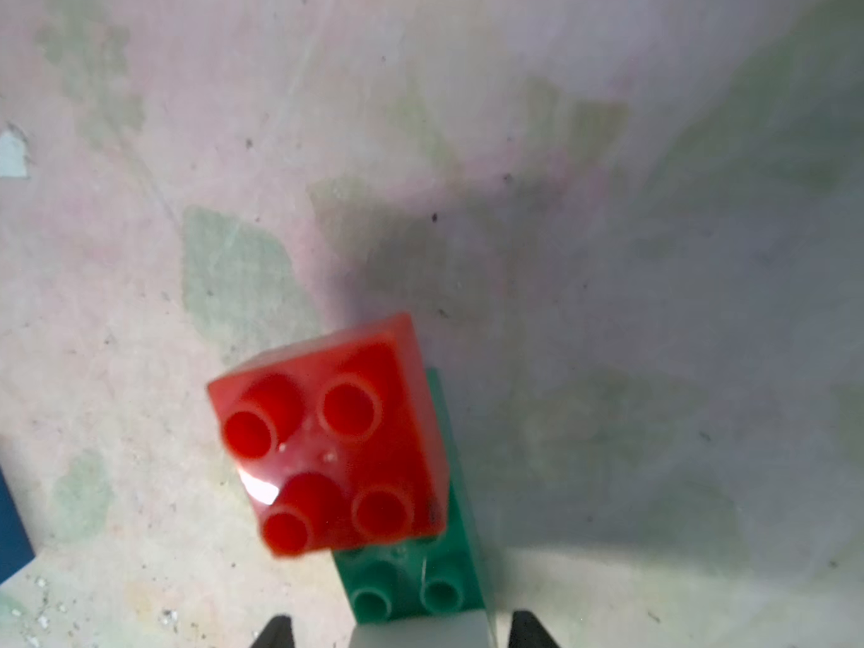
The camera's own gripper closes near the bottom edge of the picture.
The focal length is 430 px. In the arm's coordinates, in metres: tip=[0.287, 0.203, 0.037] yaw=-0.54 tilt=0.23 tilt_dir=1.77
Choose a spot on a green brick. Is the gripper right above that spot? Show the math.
Green brick: at (409, 587)
Where the gripper would land: (392, 620)
Offset right in the picture ~ 0.004 m
Offset up in the picture ~ 0.007 m
Picture right, in the arm's axes = (cos(yaw), sin(yaw)) = (cos(-0.54), sin(-0.54)) = (0.858, -0.514)
Picture up, in the arm's axes = (-sin(yaw), cos(yaw)) = (0.514, 0.858)
Move = offset right * picture right + offset up * picture up = 0.004 * (0.858, -0.514) + 0.007 * (0.514, 0.858) = (0.007, 0.004) m
New position = tip + move = (0.287, 0.203) + (0.007, 0.004) = (0.294, 0.207) m
Distance to move = sqrt(0.007**2 + 0.004**2) = 0.008 m
Lined up (within 0.02 m)? 0.008 < 0.02, so yes
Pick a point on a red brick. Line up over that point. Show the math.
Red brick: at (337, 441)
Where the gripper would land: (392, 620)
Offset right in the picture ~ -0.008 m
Offset up in the picture ~ 0.045 m
Picture right, in the arm's axes = (cos(yaw), sin(yaw)) = (cos(-0.54), sin(-0.54)) = (0.858, -0.514)
Picture up, in the arm's axes = (-sin(yaw), cos(yaw)) = (0.514, 0.858)
Move = offset right * picture right + offset up * picture up = -0.008 * (0.858, -0.514) + 0.045 * (0.514, 0.858) = (0.016, 0.043) m
New position = tip + move = (0.287, 0.203) + (0.016, 0.043) = (0.303, 0.246) m
Distance to move = sqrt(0.016**2 + 0.043**2) = 0.046 m
Lined up before moving (within 0.02 m)? 0.046 >= 0.02, so no
